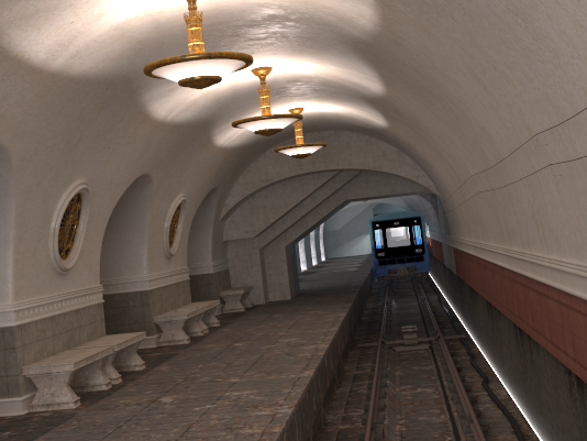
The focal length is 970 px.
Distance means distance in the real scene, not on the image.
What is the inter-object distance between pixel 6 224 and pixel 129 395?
8.11ft

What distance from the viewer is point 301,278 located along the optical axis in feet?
121

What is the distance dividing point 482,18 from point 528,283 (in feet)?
15.4

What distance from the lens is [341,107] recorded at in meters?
18.0

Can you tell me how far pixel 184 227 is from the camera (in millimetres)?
19548

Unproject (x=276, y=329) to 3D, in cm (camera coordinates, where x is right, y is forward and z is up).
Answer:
(-31, 1775, -195)

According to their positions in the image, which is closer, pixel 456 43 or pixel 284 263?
pixel 456 43

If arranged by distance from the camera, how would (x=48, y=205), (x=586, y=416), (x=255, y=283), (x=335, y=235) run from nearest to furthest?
1. (x=586, y=416)
2. (x=48, y=205)
3. (x=255, y=283)
4. (x=335, y=235)

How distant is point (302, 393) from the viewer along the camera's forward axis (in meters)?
10.4

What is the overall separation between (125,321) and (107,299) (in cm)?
50

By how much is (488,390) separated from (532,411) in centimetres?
251

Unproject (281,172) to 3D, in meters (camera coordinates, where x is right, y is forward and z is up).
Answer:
(-0.28, 23.17, 1.15)

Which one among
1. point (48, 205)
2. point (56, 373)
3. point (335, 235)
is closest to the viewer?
point (56, 373)

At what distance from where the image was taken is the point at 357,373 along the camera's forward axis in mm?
18482

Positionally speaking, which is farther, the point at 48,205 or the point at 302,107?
the point at 302,107

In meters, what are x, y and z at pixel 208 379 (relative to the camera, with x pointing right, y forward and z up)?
(-1.05, 12.09, -1.95)

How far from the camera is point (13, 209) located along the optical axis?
10623 mm

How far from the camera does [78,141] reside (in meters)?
11.6

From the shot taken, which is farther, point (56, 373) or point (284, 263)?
point (284, 263)

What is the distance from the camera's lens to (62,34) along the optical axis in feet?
28.8

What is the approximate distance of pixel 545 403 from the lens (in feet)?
36.2

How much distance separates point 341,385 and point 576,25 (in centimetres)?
1315

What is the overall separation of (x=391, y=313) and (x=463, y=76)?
71.8 feet
